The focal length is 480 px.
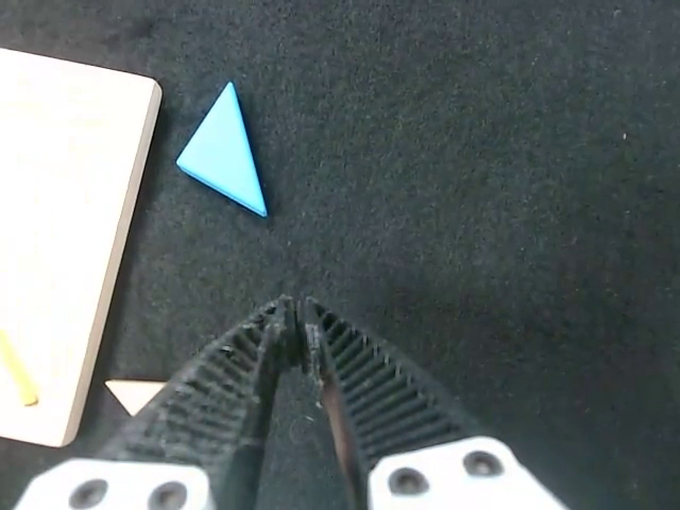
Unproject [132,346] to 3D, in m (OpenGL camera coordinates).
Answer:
(-0.065, -0.032, -0.156)

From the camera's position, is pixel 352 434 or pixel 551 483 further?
pixel 551 483

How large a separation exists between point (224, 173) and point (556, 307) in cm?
12.1

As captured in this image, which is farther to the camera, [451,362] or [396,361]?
[451,362]

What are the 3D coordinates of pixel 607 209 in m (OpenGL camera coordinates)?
(0.097, 0.014, -0.172)

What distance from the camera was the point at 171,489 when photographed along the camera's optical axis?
0.241 ft

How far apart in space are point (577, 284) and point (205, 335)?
127 mm

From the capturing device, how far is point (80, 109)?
162mm

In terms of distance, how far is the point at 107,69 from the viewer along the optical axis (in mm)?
165

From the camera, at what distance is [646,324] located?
0.545 ft

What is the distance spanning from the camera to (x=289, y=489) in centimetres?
15.2

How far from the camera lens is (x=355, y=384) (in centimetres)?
9.9

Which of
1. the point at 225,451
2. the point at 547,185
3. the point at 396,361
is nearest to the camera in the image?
the point at 225,451

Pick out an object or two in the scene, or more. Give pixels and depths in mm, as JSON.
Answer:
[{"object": "black cloth", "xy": [478, 159], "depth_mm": 173}, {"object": "pale wooden tray", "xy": [74, 213], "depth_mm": 156}]

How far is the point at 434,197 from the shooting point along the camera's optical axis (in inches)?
6.68

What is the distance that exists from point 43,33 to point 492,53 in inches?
6.41

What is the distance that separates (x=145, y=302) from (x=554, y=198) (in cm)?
14.5

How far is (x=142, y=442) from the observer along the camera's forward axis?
0.271 feet
